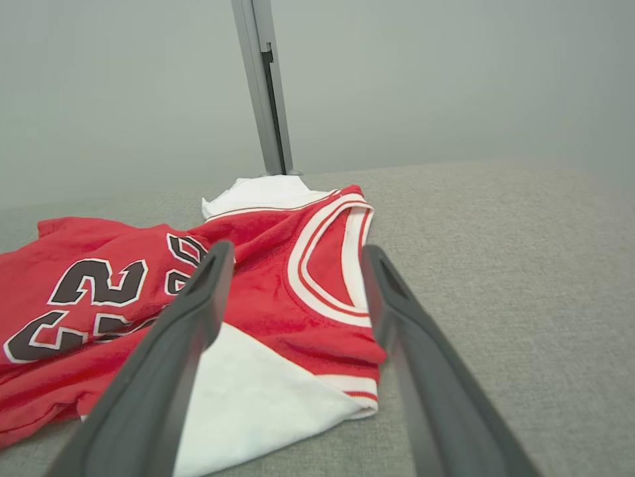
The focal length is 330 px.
I'd like the distance from the camera to the point at x=524, y=127. Round it. Reply in plain English.
=> The camera is 65 cm from the point at x=524, y=127.
Can you tell how far the point at x=630, y=373 is from the camera? Round it. Reply in plain English.
=> Depth: 18 cm.
which is deeper the point at x=256, y=78 or the point at x=151, y=385
Reply in plain English.
=> The point at x=256, y=78 is more distant.
